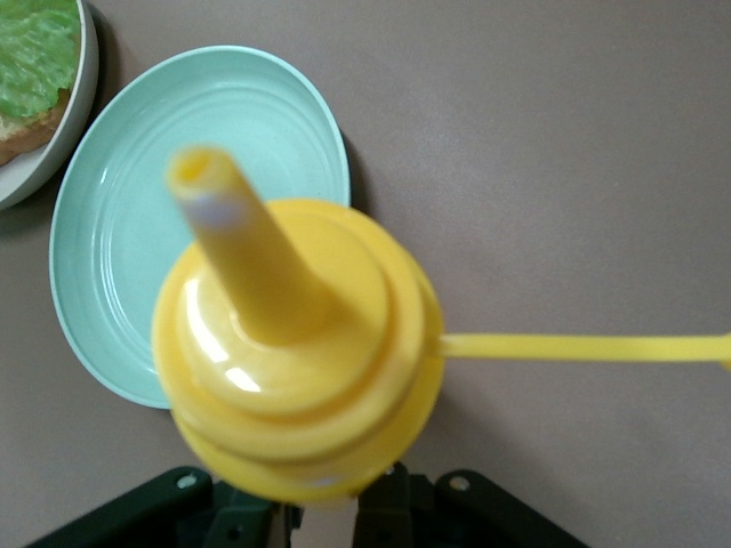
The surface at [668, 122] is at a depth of 18.7 cm.
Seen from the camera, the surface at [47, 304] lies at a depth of 30.2 cm.
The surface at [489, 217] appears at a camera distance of 20.7 cm.
